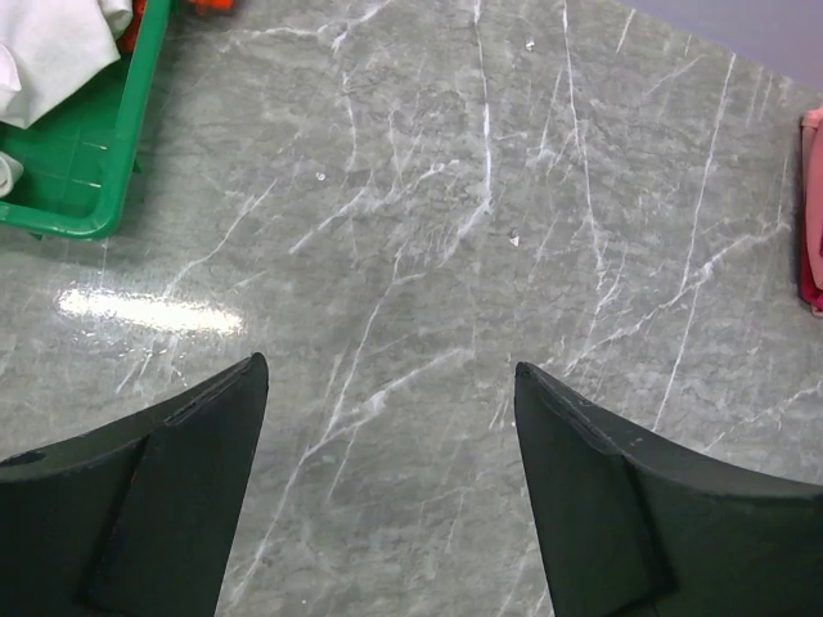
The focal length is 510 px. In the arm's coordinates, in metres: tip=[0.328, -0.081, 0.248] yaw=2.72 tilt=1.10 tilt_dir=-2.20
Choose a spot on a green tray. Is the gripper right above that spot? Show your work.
Green tray: pixel (77, 180)
Going straight down, the gripper lands at: (285, 388)
Offset right in the image ≈ -0.144 m
Offset up in the image ≈ 0.135 m
Image right, in the arm's axes = (cos(yaw), sin(yaw)) = (cos(2.72), sin(2.72)) = (-0.912, 0.409)
Image up, in the arm's axes = (-sin(yaw), cos(yaw)) = (-0.409, -0.912)
Move = offset right × image right + offset up × image up = -0.144 × (-0.912, 0.409) + 0.135 × (-0.409, -0.912) = (0.076, -0.182) m
Goal = tip + move = (0.328, -0.081) + (0.076, -0.182) = (0.404, -0.263) m
Distance to move = √(0.076² + (-0.182)²) = 0.197 m
Lined up (within 0.02 m)? 0.197 ≥ 0.02, so no
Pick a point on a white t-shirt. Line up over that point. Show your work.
White t-shirt: pixel (52, 45)
Going straight down, the gripper lands at: (285, 388)
Offset right in the image ≈ -0.153 m
Offset up in the image ≈ 0.198 m
Image right, in the arm's axes = (cos(yaw), sin(yaw)) = (cos(2.72), sin(2.72)) = (-0.912, 0.409)
Image up, in the arm's axes = (-sin(yaw), cos(yaw)) = (-0.409, -0.912)
Move = offset right × image right + offset up × image up = -0.153 × (-0.912, 0.409) + 0.198 × (-0.409, -0.912) = (0.059, -0.243) m
Goal = tip + move = (0.328, -0.081) + (0.059, -0.243) = (0.387, -0.324) m
Distance to move = √(0.059² + (-0.243)²) = 0.250 m
Lined up to begin with (within 0.02 m)? 0.250 ≥ 0.02, so no
